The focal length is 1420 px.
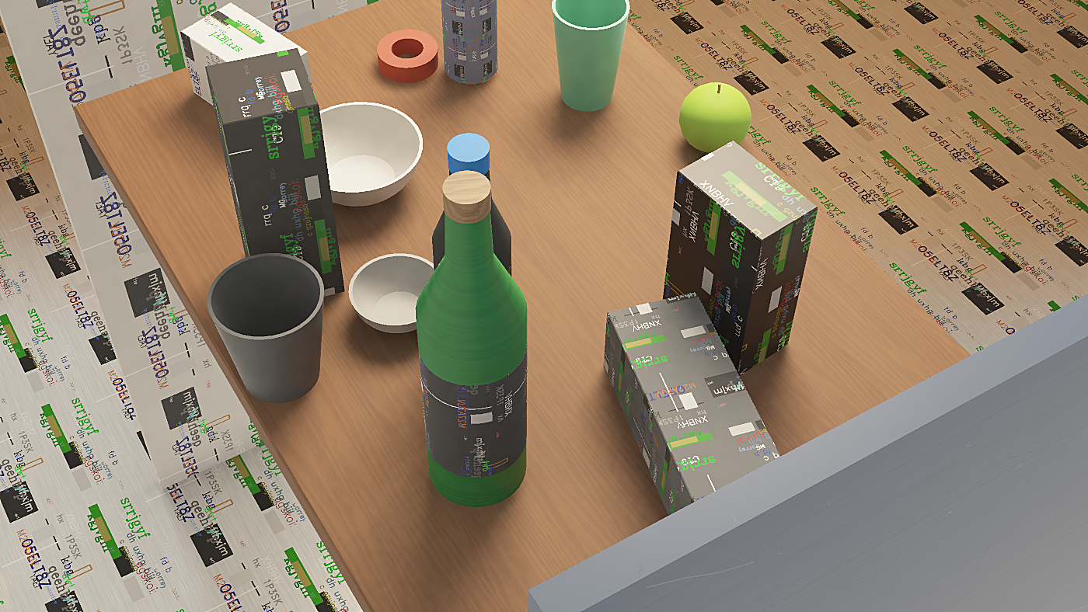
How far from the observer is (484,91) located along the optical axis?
1.401 metres

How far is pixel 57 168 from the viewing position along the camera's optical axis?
1686 millimetres

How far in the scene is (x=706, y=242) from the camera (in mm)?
1107

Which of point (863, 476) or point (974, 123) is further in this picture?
point (974, 123)

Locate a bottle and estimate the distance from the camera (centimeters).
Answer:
(472, 356), 94.6 centimeters

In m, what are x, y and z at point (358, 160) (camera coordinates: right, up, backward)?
(-0.173, 0.136, -1.327)

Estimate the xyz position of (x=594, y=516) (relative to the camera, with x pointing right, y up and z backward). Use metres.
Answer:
(0.039, -0.159, -1.078)

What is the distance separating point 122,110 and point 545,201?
42.6 centimetres

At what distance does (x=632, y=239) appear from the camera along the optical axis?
1270 mm

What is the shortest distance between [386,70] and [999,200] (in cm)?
158.6

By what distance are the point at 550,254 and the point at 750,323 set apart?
0.711ft

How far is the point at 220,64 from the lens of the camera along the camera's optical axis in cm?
109.3

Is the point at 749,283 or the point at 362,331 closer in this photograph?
the point at 749,283

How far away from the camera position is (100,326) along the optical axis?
2409 millimetres

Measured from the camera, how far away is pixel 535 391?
1.156 m

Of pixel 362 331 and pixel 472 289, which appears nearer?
pixel 472 289

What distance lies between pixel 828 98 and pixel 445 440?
197.1 cm

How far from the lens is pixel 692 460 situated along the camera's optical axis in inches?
40.50
